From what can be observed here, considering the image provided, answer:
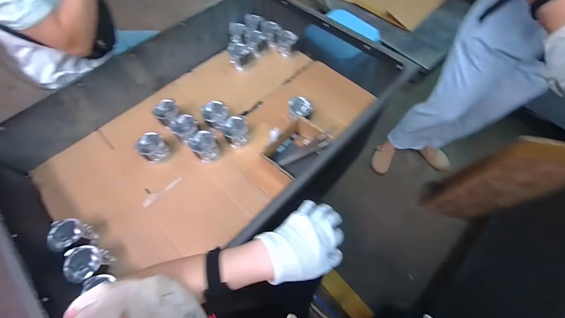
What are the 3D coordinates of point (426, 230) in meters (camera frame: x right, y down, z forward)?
(0.728, 0.363, 1.221)

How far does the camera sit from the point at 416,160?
129.1 cm

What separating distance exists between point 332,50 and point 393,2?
3.061 feet

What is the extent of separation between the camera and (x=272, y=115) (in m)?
0.902

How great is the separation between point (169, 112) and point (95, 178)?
1.064 feet

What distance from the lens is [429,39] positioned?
1435mm

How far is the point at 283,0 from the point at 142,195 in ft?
2.833

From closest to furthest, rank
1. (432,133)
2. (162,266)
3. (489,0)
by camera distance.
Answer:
(162,266)
(489,0)
(432,133)

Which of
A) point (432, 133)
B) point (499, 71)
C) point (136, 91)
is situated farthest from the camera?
point (432, 133)

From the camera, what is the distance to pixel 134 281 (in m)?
0.261

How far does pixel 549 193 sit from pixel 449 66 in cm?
49.4

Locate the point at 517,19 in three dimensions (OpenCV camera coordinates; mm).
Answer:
(606, -359, 625)

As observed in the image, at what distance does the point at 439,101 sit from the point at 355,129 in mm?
472

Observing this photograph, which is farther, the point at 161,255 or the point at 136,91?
the point at 136,91

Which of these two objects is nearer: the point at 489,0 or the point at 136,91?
the point at 489,0

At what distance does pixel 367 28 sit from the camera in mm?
1119

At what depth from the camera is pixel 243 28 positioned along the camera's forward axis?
102.1 centimetres

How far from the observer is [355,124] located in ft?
2.103

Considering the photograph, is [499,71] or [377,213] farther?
[377,213]

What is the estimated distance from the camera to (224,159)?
82.2 cm

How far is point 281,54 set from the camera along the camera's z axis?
1.015 metres

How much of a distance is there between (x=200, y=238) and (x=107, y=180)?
38.4cm

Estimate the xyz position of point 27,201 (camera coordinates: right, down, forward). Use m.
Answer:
(-0.667, 0.111, 0.634)
